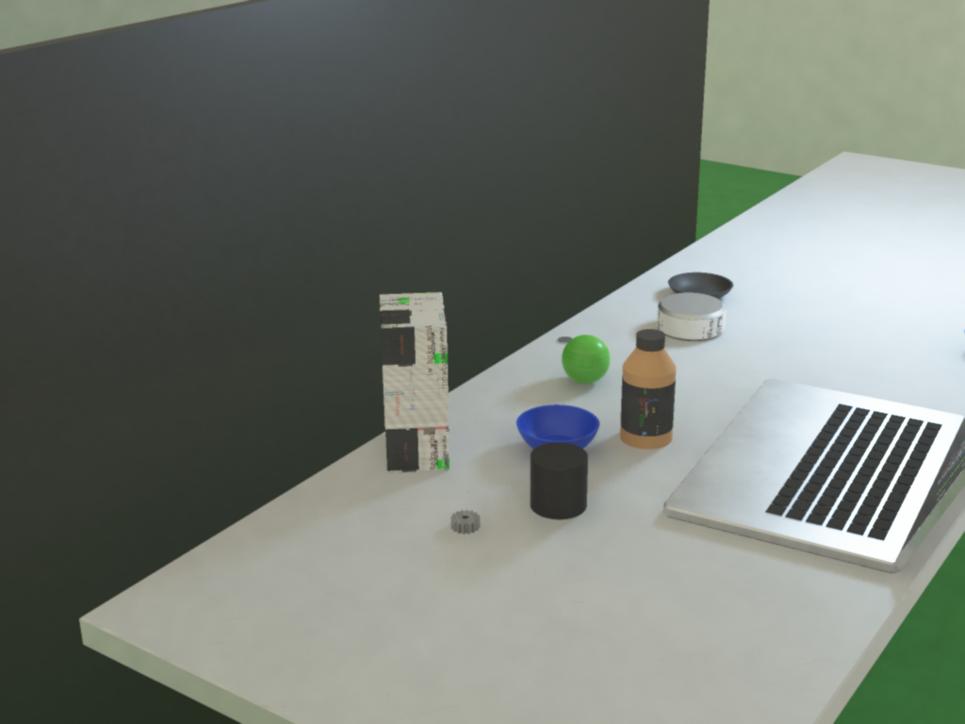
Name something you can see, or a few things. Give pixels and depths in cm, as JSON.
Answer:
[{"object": "bottle", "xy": [647, 393], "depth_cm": 138.2}, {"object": "box", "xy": [415, 382], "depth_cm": 132.6}]

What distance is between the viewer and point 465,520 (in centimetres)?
125.8

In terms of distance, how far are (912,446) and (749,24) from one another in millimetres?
3346

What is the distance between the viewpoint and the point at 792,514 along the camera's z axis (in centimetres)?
125.9

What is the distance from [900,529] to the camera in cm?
123.4

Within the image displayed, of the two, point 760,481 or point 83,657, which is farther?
point 83,657

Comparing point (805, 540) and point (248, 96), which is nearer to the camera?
point (805, 540)

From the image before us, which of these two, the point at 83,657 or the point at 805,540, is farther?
the point at 83,657

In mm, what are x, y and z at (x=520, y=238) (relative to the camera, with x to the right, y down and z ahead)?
(61, -198, 2160)

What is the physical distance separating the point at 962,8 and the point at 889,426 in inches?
119.46

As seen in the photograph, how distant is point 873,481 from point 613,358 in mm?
398

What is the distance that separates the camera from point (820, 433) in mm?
1410

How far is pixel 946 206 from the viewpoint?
215.9cm

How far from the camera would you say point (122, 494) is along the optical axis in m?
1.554

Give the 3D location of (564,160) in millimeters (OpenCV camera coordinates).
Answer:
(136, -333, 2220)

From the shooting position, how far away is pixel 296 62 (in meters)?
1.633

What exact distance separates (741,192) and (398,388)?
10.619ft

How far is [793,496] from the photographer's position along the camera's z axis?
4.230 ft
